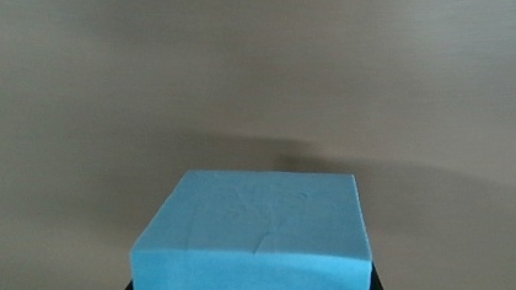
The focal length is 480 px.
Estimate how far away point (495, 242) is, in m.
0.214
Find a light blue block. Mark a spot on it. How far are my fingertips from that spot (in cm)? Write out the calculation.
Where the fingertips would meet: at (259, 269), depth ~ 16.4 cm
Light blue block: at (253, 261), depth ~ 11.4 cm
Forward = object depth - fingertip depth = 11.4 - 16.4 = -5.0 cm
Right of the fingertips ~ 0.2 cm
Down from the fingertips ~ -2.0 cm
Distance = sqrt(forward**2 + right**2 + down**2) = sqrt((-5.0)**2 + 0.2**2 + (-2.0)**2) = 5.4 cm
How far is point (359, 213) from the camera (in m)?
0.137
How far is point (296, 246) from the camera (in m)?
0.117
